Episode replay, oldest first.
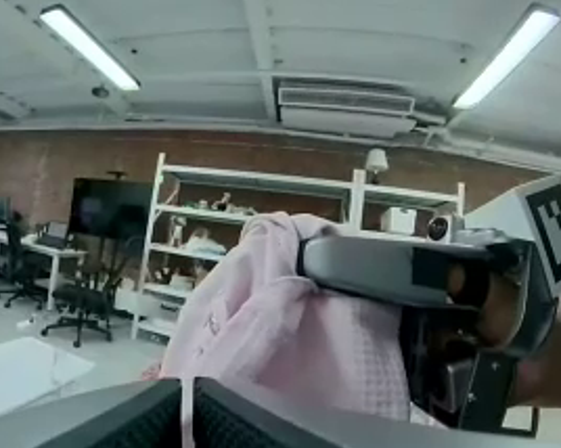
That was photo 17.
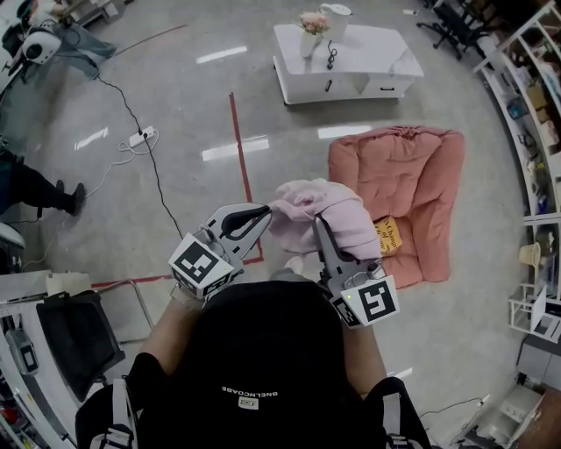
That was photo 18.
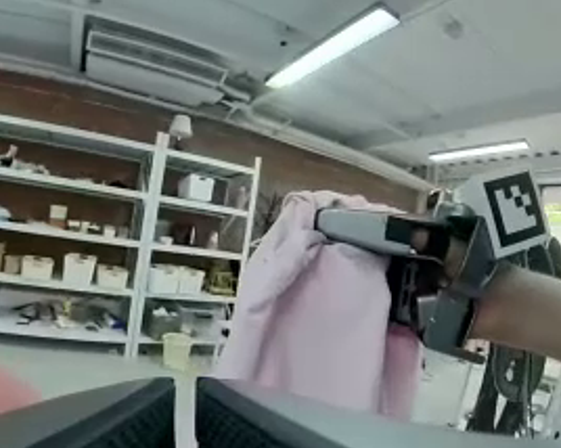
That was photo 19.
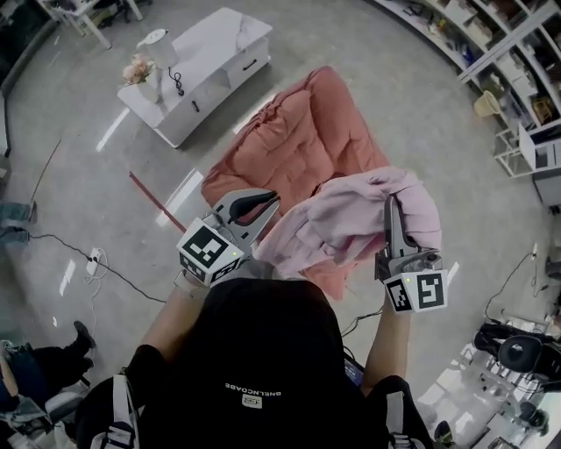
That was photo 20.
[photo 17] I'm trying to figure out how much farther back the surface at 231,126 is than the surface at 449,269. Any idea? 399cm
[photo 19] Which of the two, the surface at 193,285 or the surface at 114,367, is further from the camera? the surface at 193,285
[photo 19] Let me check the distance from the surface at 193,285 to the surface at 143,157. 147cm
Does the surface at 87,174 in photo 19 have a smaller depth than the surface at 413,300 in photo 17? no
